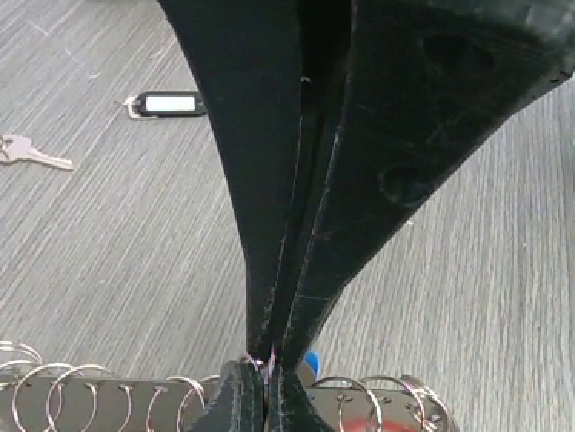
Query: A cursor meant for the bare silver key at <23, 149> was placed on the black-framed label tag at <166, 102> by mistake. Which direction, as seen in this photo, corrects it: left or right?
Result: left
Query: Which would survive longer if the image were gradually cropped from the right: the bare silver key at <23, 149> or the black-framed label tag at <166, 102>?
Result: the bare silver key
